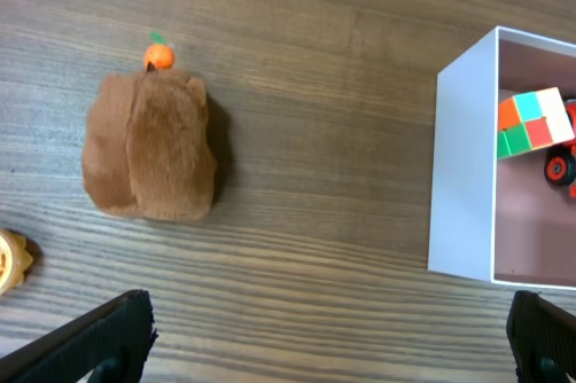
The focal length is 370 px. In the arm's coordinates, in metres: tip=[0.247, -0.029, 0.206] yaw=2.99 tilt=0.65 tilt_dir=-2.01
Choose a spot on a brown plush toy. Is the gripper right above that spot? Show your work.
Brown plush toy: pixel (149, 164)
Spot straight below the gripper: (273, 259)
Error right in the image ≈ -0.080 m
Error up in the image ≈ 0.060 m
Image right, in the arm's axes = (cos(yaw), sin(yaw)) = (cos(2.99), sin(2.99)) = (-0.989, 0.151)
Image up, in the arm's axes = (-sin(yaw), cos(yaw)) = (-0.151, -0.989)
Move = error right · image right + error up · image up = -0.080 · (-0.989, 0.151) + 0.060 · (-0.151, -0.989) = (0.070, -0.071) m
New position = tip + move = (0.247, -0.029) + (0.070, -0.071) = (0.317, -0.100) m
Distance to move = √(0.070² + (-0.071)²) = 0.100 m
Lined up (within 0.02 m)? 0.100 ≥ 0.02, so no
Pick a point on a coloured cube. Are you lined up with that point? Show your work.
Coloured cube: pixel (534, 124)
Spot straight below the gripper: (273, 259)
Error right in the image ≈ 0.215 m
Error up in the image ≈ 0.118 m
Image right, in the arm's axes = (cos(yaw), sin(yaw)) = (cos(2.99), sin(2.99)) = (-0.989, 0.151)
Image up, in the arm's axes = (-sin(yaw), cos(yaw)) = (-0.151, -0.989)
Move = error right · image right + error up · image up = 0.215 · (-0.989, 0.151) + 0.118 · (-0.151, -0.989) = (-0.230, -0.084) m
New position = tip + move = (0.247, -0.029) + (-0.230, -0.084) = (0.017, -0.113) m
Distance to move = √((-0.230)² + (-0.084)²) = 0.245 m
Lined up (within 0.02 m)? 0.245 ≥ 0.02, so no
